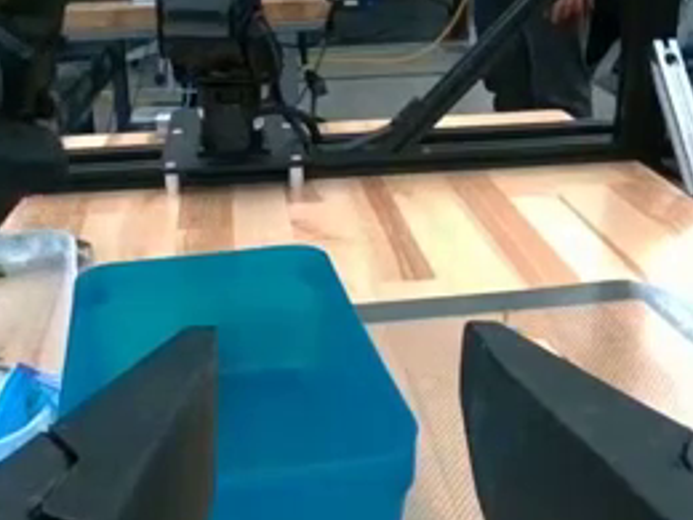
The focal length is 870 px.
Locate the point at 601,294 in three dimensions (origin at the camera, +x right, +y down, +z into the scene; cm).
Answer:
(15.7, 2.1, 55.6)

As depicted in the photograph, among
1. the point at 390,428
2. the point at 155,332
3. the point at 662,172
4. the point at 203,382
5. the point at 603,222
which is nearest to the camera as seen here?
the point at 203,382

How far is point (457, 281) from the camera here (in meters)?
0.578

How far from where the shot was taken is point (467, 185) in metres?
0.750

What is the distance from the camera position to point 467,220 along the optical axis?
2.205ft

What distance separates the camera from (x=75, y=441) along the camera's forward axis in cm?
7.3

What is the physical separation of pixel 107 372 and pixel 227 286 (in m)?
0.075

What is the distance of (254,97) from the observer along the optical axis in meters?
0.729

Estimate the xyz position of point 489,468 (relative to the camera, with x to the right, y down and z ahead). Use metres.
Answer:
(0.015, 0.022, 0.097)

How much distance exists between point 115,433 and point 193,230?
0.595m

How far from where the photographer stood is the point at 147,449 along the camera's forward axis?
71mm

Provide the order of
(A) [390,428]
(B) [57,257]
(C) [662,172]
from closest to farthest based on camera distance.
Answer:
1. (A) [390,428]
2. (B) [57,257]
3. (C) [662,172]

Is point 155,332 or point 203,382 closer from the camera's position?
point 203,382

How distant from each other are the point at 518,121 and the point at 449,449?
1.741 ft

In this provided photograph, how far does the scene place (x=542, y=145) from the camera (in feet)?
2.638

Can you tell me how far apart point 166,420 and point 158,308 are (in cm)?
37.5

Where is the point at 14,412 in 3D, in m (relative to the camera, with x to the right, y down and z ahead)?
(-0.157, 0.071, 0.396)

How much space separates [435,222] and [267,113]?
18.6cm

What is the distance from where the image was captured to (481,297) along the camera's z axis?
21.76 inches

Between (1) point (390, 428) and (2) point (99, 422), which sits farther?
(1) point (390, 428)

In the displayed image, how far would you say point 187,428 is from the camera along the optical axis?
8.4 cm

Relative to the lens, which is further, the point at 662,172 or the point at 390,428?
the point at 662,172

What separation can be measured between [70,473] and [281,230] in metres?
0.593
